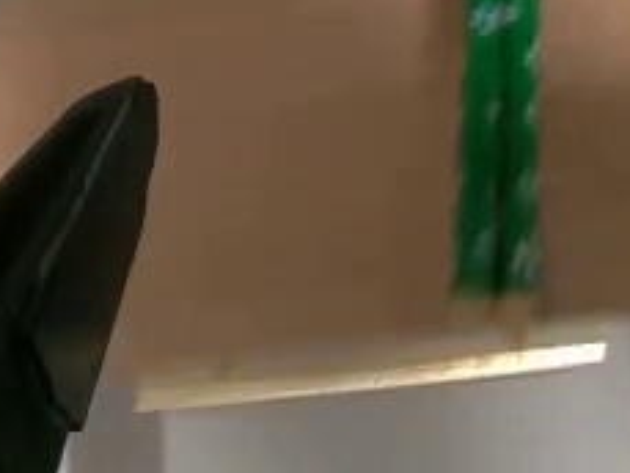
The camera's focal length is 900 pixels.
Compare the spot at (337, 270) with the spot at (248, 452): which one is closer to the camera? Answer: Of the spot at (337, 270) and the spot at (248, 452), the one in front from the camera's view is the spot at (337, 270).
need distance the spot at (496, 169) to the spot at (284, 94)
Report lengths in cm. Answer: The spot at (496, 169) and the spot at (284, 94) are 4.3 cm apart.
depth of the spot at (521, 31)
Report lengths in cm. Answer: From the viewpoint of this photo, the spot at (521, 31) is 13.9 cm away.
between the spot at (496, 169) and the spot at (284, 94) which is further from camera Answer: Comparing how far the spot at (496, 169) and the spot at (284, 94) are from the camera, the farther is the spot at (284, 94).
Estimate the real-world distance between the spot at (521, 31) and the spot at (386, 295). Report lengths in cm. Answer: The distance of the spot at (521, 31) from the spot at (386, 295) is about 4.9 cm.
Roughly how far is the spot at (273, 160) from the spot at (248, 452) in the actual scene? Report lengths in cm. Answer: In the real scene, the spot at (273, 160) and the spot at (248, 452) are separated by 39.9 cm, point to point.
What's the distance to the spot at (273, 160) from the camera position? Report lengths in cm. Answer: In camera coordinates, the spot at (273, 160) has a depth of 15.8 cm.
Has the spot at (386, 295) got more than 20 cm of space between it and the camera? Answer: No
